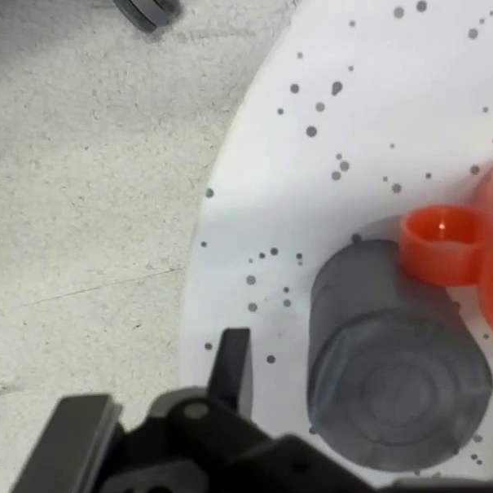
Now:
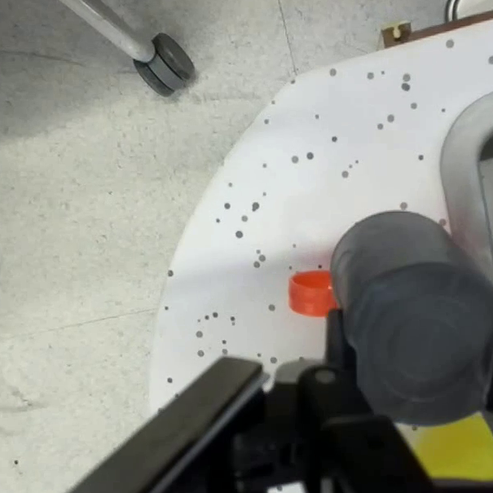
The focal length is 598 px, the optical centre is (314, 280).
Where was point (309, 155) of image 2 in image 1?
[420, 5]
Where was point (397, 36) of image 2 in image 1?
out of view
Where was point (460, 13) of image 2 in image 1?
out of view
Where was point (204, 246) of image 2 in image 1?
[260, 152]
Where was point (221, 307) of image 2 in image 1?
[283, 240]
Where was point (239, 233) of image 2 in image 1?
[311, 130]
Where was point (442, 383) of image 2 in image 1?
moved
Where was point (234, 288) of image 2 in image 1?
[302, 212]
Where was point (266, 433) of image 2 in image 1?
on the gripper
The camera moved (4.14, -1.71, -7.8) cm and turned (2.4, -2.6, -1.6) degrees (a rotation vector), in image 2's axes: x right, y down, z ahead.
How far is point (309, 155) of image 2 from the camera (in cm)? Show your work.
Match in image 1: (420, 5)
Lens distortion: small
With the camera's turn undone = (420, 5) rotated by (-2.4, 2.6, 1.6) degrees = (453, 36)
Disparity in x = 453 - 309 = 144 px
Pixels from centre = 453 - 314 = 139 px
Depth = (focal length * move right - pixels from centre * move ahead) / disparity = (598 * 4.14 - 139 * (-7.8)) / 144 = (2475.72 - (-1084.2)) / 144 = 3559.92 / 144 = 24.7 cm
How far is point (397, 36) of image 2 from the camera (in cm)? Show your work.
Match in image 1: out of view, so can't triangulate
Depth by eye ≈ 24.3 cm
